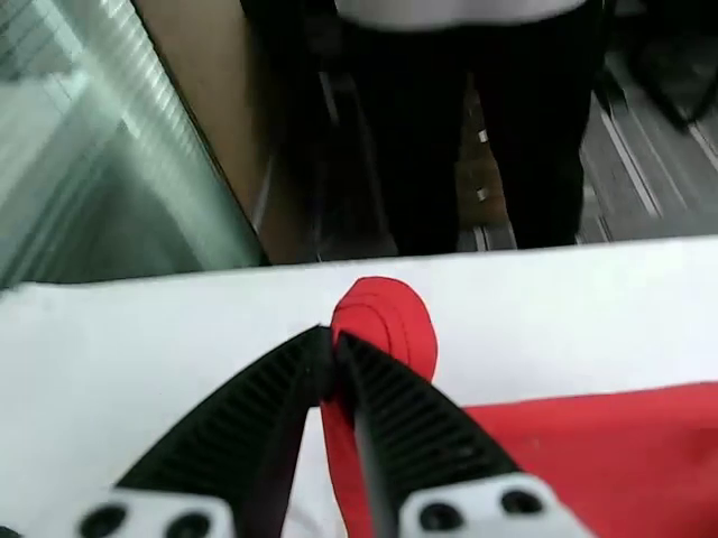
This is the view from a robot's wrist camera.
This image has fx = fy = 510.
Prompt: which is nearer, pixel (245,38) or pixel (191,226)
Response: pixel (191,226)

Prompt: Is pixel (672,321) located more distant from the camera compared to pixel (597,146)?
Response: no

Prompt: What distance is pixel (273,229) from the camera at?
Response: roughly 5.3 ft

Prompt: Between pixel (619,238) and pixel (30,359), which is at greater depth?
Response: pixel (619,238)

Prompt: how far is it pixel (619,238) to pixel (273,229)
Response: roughly 3.3 ft

